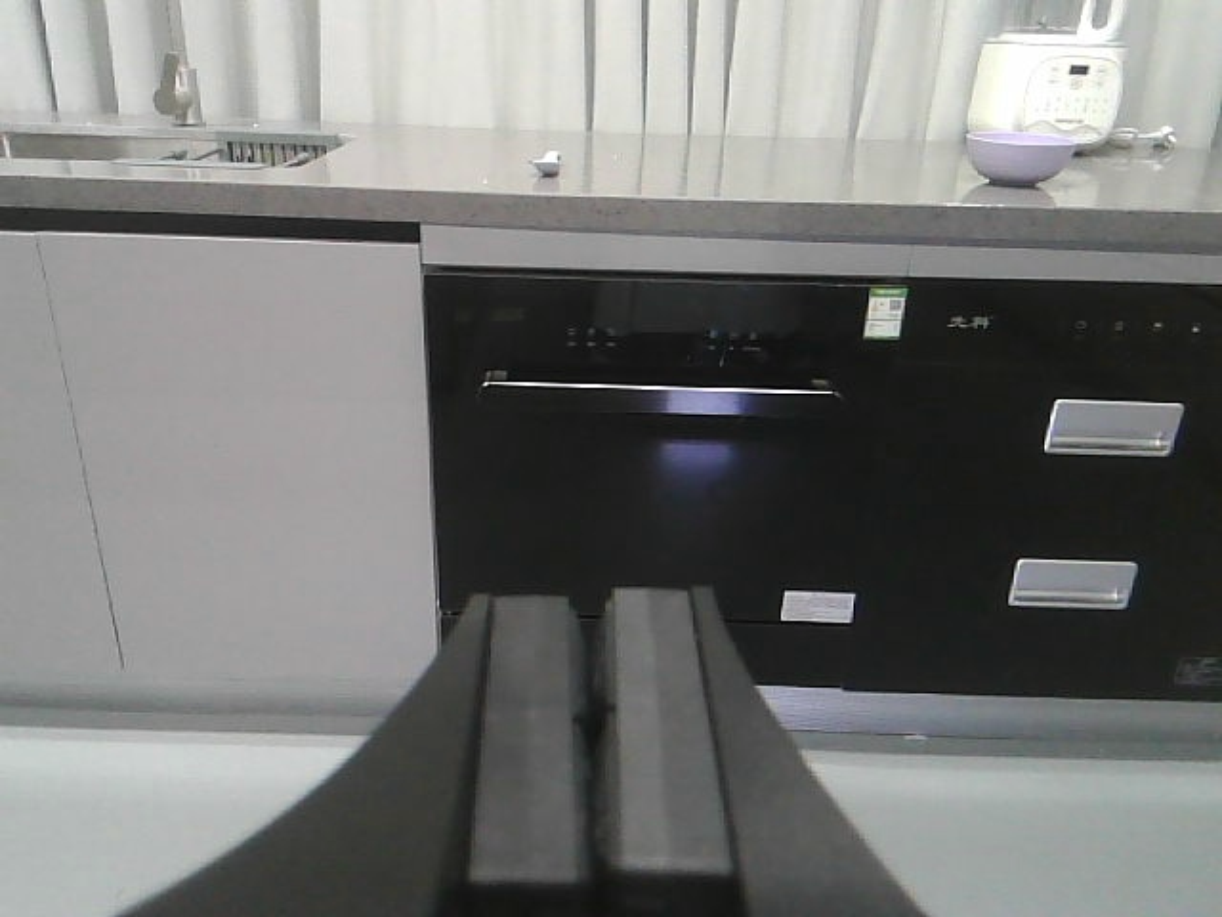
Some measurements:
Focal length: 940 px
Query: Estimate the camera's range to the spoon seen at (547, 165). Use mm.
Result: The camera is 1205 millimetres from the spoon seen at (547, 165).
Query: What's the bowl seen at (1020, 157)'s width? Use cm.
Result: Just about 6.7 centimetres.
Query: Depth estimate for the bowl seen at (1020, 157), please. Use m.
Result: Approximately 1.169 metres.
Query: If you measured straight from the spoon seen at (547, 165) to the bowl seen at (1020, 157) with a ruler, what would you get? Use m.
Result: It comes to 0.586 metres.
